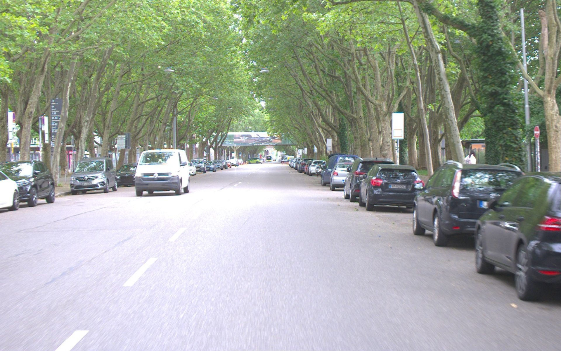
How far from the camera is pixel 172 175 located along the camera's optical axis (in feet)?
136

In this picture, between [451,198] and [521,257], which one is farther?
[451,198]

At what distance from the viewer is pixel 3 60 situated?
36623mm

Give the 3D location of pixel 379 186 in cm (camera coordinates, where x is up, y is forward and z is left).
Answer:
(-42, 2995, -303)

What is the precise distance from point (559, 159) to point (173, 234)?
32.5m

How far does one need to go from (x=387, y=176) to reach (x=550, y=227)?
1903 centimetres

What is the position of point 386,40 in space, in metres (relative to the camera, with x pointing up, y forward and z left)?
(6.55, 50.36, -5.44)

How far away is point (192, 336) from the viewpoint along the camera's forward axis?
850 cm

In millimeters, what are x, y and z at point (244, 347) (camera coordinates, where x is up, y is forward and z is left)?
(-1409, 8094, 274)

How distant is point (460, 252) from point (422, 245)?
45.1 inches

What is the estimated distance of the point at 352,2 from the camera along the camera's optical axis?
113 ft

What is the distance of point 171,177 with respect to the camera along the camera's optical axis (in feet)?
136

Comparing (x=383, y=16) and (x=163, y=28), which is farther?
(x=163, y=28)

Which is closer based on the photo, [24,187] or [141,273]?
[141,273]

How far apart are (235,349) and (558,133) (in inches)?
1657

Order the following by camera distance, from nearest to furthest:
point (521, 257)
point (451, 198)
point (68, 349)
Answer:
point (68, 349), point (521, 257), point (451, 198)

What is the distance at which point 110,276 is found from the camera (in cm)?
1261

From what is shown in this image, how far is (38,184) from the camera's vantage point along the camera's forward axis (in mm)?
34007

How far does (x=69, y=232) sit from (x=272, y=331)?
11.9 meters

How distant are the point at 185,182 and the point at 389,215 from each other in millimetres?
16382

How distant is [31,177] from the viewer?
34.0 m

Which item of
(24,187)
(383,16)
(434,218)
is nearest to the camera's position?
(434,218)

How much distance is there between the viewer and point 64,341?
8268 mm
